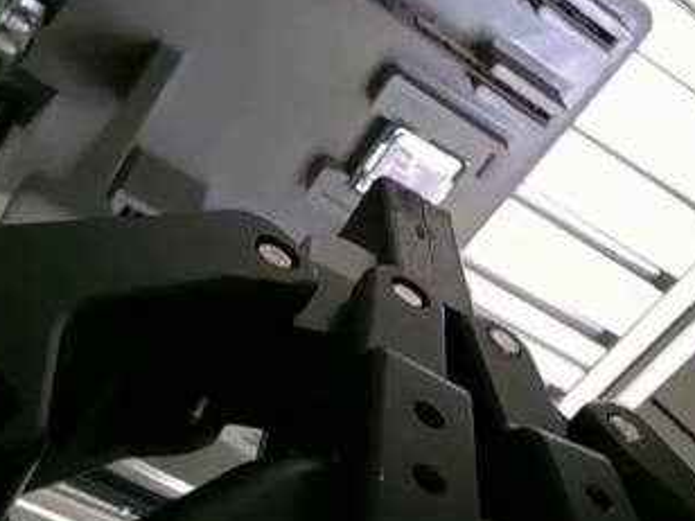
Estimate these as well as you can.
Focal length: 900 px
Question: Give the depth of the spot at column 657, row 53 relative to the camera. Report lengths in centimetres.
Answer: 35

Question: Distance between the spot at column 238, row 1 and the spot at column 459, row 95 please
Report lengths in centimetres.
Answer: 9

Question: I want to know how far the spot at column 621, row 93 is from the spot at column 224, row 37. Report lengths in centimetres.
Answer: 16

